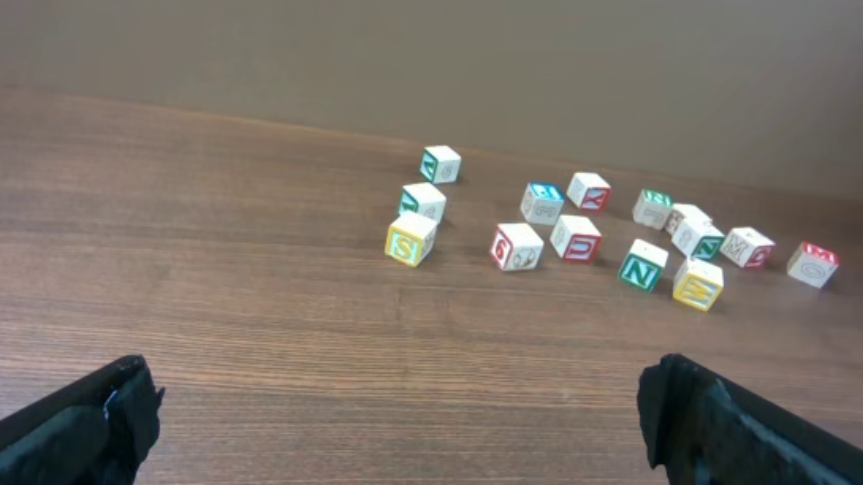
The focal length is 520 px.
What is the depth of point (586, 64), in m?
0.608
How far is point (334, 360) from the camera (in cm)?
31.3
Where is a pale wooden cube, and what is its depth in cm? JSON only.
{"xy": [517, 248], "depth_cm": 41.7}
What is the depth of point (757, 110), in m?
0.662
